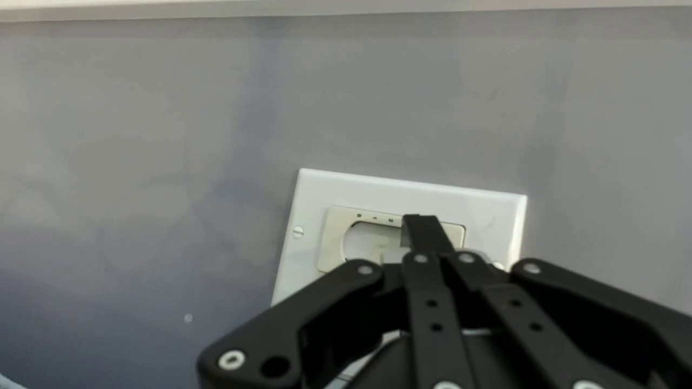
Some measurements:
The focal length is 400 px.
Point (230,153) and the cream dimmer panel at (334,238): which one is nearer to the camera? the cream dimmer panel at (334,238)
From the camera's point of view, is the plate at (411,196) more than 10 inches away? (Y/N) N
What's the camera depth reading for point (276,170) in inches? 8.8 inches
Which is nearer to us in this shot, point (217,343) or point (376,279)? point (217,343)
Point (425,147) is how far from the camera in inches? 7.8 inches
How far apart are the plate at (411,196) and point (425,147) in real space, point to point in inches? 1.1 inches
Please compute the straight-line distance between the cream dimmer panel at (334,238) and point (230,153). I need it in inches. 3.5 inches
